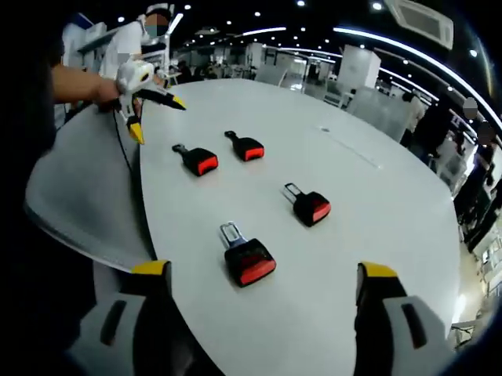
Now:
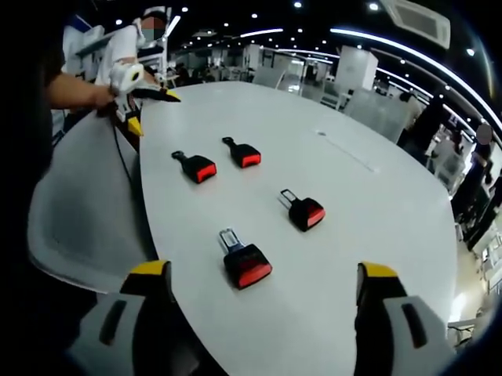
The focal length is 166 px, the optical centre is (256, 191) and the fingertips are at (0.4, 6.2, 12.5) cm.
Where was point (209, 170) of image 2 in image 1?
[211, 162]
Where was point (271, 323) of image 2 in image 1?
[275, 324]
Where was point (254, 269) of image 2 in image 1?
[257, 265]
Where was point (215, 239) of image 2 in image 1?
[215, 233]
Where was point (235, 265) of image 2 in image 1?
[237, 261]
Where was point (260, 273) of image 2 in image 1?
[263, 270]
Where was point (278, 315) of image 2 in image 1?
[282, 314]
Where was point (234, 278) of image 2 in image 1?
[236, 275]
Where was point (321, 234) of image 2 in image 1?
[326, 230]
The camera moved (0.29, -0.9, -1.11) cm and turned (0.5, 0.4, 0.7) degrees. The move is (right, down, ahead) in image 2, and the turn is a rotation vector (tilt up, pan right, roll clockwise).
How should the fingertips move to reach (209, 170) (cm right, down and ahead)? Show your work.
Same point in image 1: (211, 162)
Lens distortion: small
With the camera's turn undone = (211, 162) rotated by (-0.5, -0.4, -0.7) degrees = (209, 164)
Parallax in y = 164 - 170 = -6 px, too small to triangulate
Depth by eye ≈ 31.1 cm
Right of the camera ≈ -9.0 cm
Down from the camera ≈ -4.2 cm
From the fingertips = (right, down, depth) - fingertips = (-9.0, -4.2, 31.1) - (0.4, 6.2, 12.5) = (-9.4, -10.4, 18.6) cm
Between the fingers? no
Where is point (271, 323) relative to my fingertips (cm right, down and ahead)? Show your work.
Same point in image 1: (275, 324)
Lens distortion: too large to triangulate
Depth by eye ≈ 15.1 cm
Right of the camera ≈ 1.9 cm
Down from the camera ≈ 15.8 cm
From the fingertips = (right, down, depth) - fingertips = (1.9, 15.8, 15.1) - (0.4, 6.2, 12.5) = (1.5, 9.6, 2.6) cm
Between the fingers? no
